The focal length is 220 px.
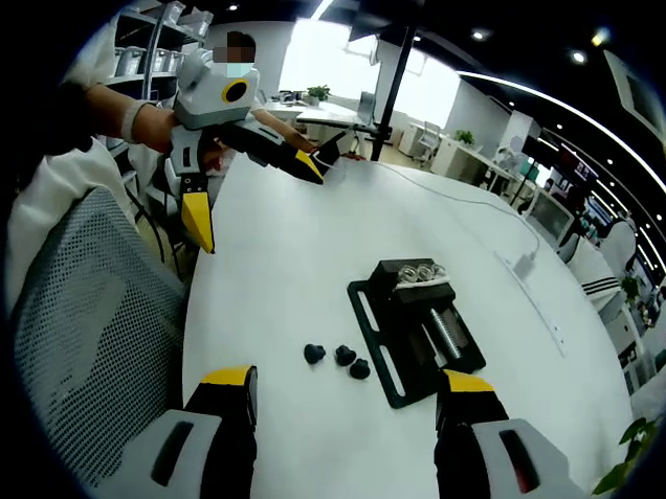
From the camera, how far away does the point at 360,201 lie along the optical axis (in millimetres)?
438

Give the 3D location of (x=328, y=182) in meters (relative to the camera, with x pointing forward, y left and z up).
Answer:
(0.481, 0.011, 0.150)

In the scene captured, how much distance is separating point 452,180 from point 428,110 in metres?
4.089

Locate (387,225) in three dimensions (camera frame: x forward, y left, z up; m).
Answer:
(0.389, -0.098, 0.044)

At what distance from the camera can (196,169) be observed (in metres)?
0.151

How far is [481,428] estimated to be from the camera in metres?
0.043

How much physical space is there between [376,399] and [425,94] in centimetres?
492.1

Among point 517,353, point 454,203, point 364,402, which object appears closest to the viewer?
point 364,402

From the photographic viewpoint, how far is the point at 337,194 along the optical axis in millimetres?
445

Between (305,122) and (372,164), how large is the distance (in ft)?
0.870

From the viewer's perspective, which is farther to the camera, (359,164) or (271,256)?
(359,164)

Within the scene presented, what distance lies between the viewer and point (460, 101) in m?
3.333

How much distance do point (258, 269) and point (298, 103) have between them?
2891 mm

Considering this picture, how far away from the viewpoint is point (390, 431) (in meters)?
0.140

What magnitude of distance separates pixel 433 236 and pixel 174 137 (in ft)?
1.392

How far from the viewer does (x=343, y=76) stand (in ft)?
9.699

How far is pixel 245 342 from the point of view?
0.185 metres

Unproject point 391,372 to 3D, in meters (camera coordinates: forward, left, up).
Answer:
(0.186, -0.055, -0.119)

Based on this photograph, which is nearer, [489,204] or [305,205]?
[305,205]

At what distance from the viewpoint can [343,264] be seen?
0.291 m

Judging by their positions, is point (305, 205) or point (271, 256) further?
point (305, 205)

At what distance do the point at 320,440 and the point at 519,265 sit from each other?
49.2 centimetres

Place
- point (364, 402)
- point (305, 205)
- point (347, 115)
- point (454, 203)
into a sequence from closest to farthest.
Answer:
point (364, 402) < point (305, 205) < point (454, 203) < point (347, 115)
